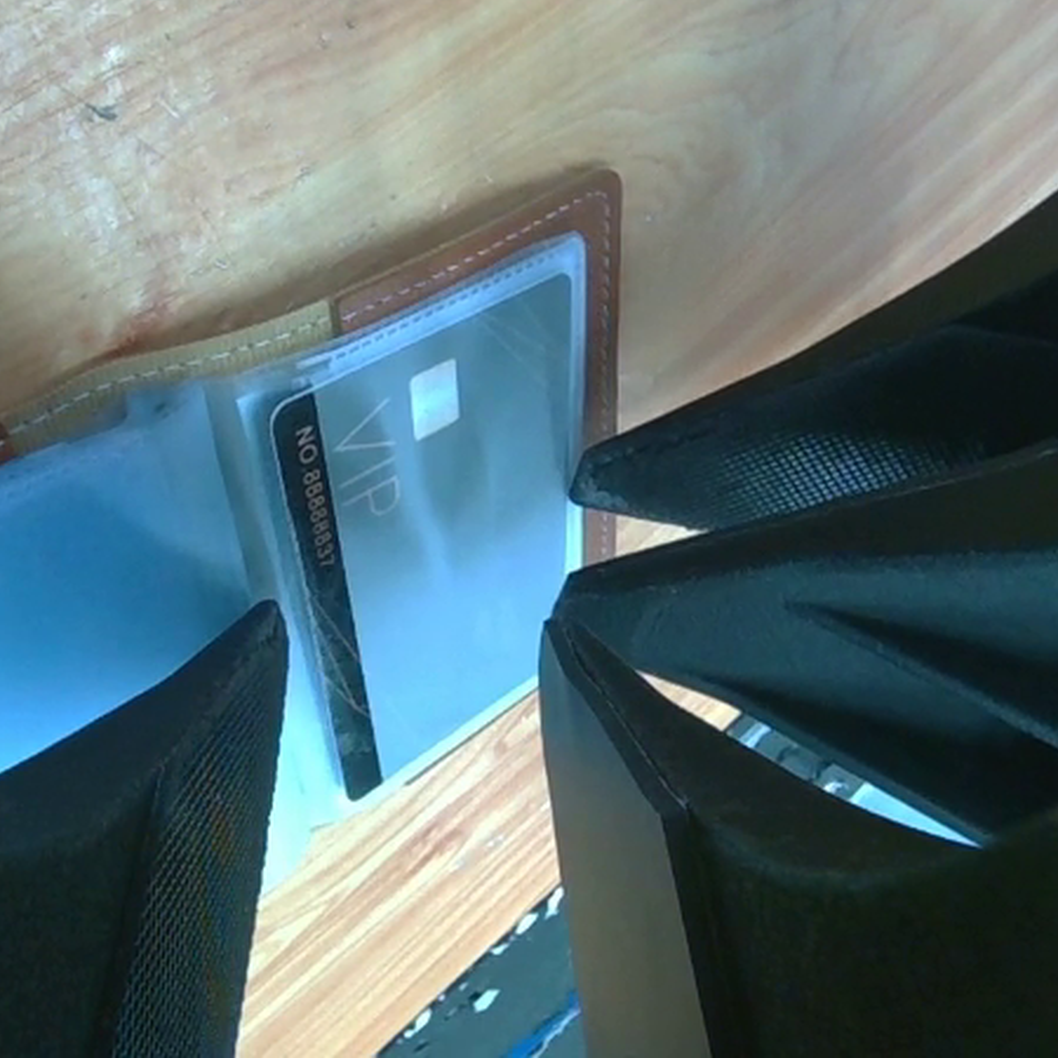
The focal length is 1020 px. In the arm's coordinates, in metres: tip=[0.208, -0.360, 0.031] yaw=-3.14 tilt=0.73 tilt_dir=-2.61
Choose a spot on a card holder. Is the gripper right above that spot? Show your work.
Card holder: pixel (85, 523)
Spot straight below the gripper: (370, 595)
Offset right in the picture ≈ -0.040 m
Offset up in the picture ≈ 0.027 m
Picture right, in the arm's axes = (cos(yaw), sin(yaw)) = (cos(-3.14), sin(-3.14)) = (-1.000, -0.002)
Picture up, in the arm's axes = (-sin(yaw), cos(yaw)) = (0.002, -1.000)
Move = offset right × picture right + offset up × picture up = -0.040 × (-1.000, -0.002) + 0.027 × (0.002, -1.000) = (0.040, -0.027) m
Goal = tip + move = (0.208, -0.360) + (0.040, -0.027) = (0.248, -0.387) m
Distance to move = √(0.040² + (-0.027)²) = 0.048 m
Lined up (within 0.02 m)? 0.048 ≥ 0.02, so no
